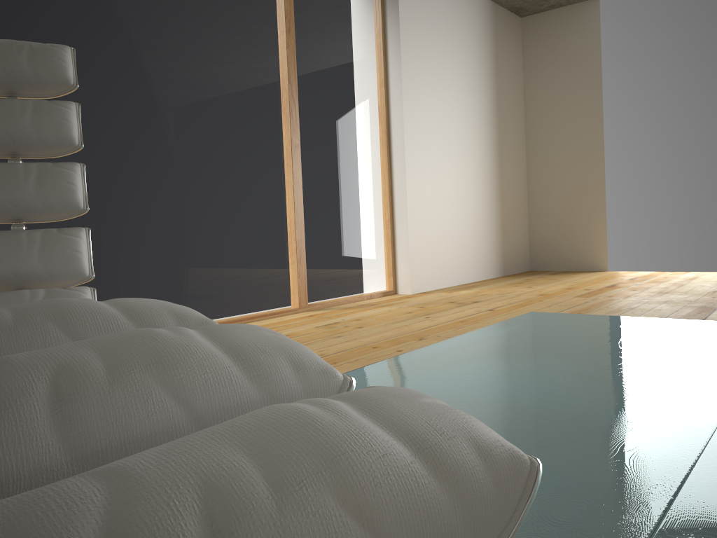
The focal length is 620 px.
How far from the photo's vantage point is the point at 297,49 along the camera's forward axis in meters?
3.77

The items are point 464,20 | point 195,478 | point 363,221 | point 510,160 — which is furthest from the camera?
point 510,160

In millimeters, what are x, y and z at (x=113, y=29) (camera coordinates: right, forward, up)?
(-1114, 2826, 1004)

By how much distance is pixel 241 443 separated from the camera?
0.28 meters

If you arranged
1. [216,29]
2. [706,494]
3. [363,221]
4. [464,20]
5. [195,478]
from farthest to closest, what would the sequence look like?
[464,20], [363,221], [216,29], [706,494], [195,478]

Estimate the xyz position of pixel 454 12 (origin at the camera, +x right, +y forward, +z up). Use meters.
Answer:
(0.77, 4.98, 1.91)

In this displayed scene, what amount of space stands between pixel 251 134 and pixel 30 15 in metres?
1.23

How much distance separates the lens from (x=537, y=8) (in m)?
5.74

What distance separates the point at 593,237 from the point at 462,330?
3.34 metres

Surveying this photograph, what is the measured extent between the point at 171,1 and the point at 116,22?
352 mm

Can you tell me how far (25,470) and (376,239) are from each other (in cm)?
407

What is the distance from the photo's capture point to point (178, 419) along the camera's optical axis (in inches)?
14.8

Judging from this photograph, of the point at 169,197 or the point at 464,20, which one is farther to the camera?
the point at 464,20

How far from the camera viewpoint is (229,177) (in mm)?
3342

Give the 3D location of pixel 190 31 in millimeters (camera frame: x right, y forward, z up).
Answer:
(-853, 3157, 1114)

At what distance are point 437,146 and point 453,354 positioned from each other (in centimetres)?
271

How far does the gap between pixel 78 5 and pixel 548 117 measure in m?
4.39

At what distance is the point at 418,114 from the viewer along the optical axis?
4540 millimetres

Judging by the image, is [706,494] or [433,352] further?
[433,352]

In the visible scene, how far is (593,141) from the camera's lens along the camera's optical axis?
564 cm

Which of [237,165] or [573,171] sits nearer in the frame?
[237,165]

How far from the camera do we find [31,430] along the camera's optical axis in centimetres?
32

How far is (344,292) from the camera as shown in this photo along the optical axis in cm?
409
